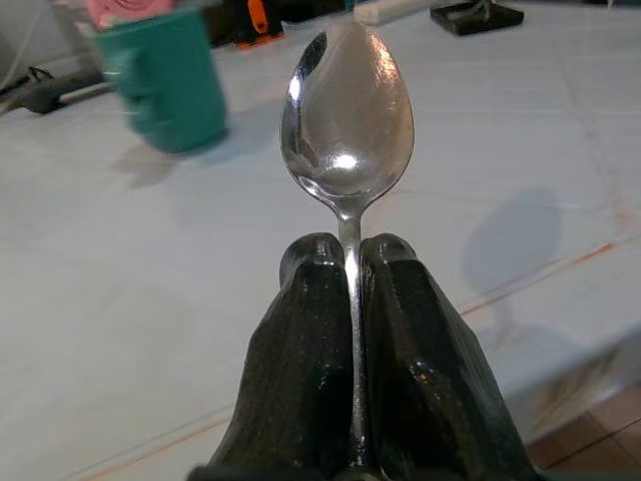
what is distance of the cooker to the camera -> not visible
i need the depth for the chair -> can't see any chair
Tell me the distance between the camera and the metal spoon. -> roughly 11.9 cm
If I drew a straight line from the point at 238,298 to the point at 368,311, how long would it be? -> roughly 11.2 cm
